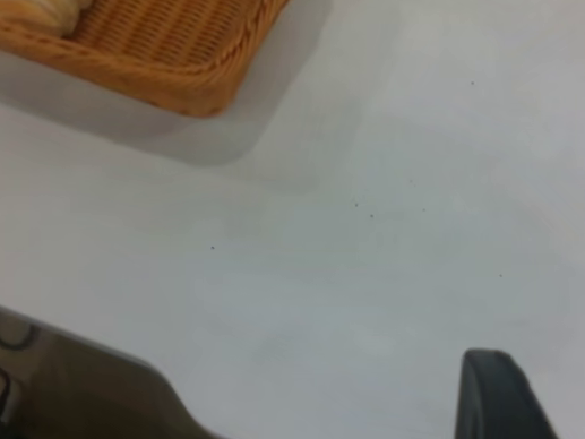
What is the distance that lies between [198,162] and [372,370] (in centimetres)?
18.6

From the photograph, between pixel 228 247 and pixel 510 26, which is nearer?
pixel 228 247

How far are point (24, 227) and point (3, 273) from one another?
3.3cm

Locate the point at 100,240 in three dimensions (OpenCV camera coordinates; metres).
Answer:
(-0.126, 0.014, 0.453)

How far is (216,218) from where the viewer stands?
0.462m

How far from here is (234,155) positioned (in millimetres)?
485

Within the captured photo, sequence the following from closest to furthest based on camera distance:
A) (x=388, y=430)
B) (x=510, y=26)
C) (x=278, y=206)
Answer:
(x=388, y=430) < (x=278, y=206) < (x=510, y=26)

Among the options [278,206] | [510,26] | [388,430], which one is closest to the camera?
[388,430]

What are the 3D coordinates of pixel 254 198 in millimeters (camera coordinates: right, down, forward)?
(-26, -14, 469)

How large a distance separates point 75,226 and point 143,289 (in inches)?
2.59

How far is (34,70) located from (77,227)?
0.139 meters

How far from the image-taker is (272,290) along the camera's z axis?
0.440m

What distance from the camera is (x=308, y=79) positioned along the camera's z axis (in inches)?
20.31

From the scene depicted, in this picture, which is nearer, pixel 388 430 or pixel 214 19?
pixel 388 430

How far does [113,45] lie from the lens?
509mm

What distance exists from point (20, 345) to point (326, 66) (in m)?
0.970

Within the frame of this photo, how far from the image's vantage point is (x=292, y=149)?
1.601ft

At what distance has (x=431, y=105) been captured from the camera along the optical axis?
1.664ft

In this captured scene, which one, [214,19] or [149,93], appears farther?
[214,19]

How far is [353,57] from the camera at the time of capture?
1.726 ft

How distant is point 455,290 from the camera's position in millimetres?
442

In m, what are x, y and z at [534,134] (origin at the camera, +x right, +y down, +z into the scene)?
(0.173, -0.061, 0.498)

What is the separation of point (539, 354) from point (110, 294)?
26.9cm
